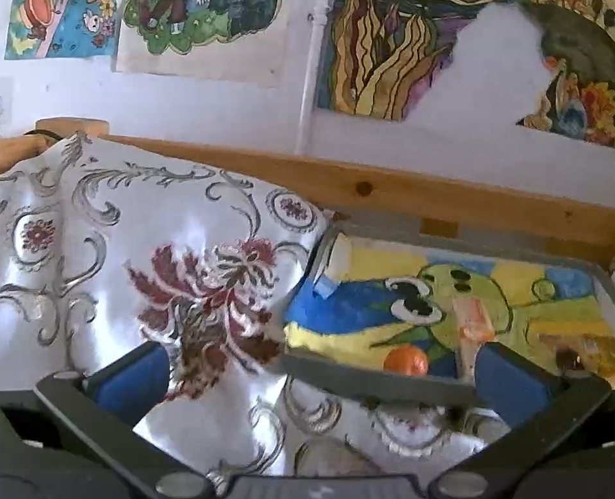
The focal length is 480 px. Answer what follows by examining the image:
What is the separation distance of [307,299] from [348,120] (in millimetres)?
301

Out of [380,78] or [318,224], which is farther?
[380,78]

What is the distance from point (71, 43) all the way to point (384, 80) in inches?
19.57

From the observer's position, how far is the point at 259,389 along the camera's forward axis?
0.335 meters

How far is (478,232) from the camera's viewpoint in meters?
0.603

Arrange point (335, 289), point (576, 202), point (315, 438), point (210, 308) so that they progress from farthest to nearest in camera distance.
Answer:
point (576, 202) → point (335, 289) → point (210, 308) → point (315, 438)

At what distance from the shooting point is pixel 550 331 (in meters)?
0.461

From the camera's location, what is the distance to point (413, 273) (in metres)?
0.549

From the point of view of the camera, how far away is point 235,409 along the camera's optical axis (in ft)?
1.074

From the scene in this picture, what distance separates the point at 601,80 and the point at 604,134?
8.2 centimetres

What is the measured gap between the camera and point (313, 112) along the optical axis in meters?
0.643

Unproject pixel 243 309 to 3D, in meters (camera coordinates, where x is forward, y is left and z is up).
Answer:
(0.414, 0.056, -0.053)

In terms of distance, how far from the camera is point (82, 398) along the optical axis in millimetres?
85

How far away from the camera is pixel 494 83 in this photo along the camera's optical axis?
60.6cm

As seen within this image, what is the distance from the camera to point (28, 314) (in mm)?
338

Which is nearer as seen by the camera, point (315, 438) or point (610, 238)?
point (315, 438)

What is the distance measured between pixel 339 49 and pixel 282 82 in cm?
9.1

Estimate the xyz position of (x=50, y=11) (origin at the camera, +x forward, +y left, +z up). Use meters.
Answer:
(0.637, 0.431, 0.388)

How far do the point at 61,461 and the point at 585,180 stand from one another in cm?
73.8

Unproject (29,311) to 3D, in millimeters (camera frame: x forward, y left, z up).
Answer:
(341, 227, -52)

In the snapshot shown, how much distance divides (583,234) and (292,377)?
1.501ft

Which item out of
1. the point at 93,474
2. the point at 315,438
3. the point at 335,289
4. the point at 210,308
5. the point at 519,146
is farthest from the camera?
the point at 519,146

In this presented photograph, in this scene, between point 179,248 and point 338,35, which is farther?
point 338,35
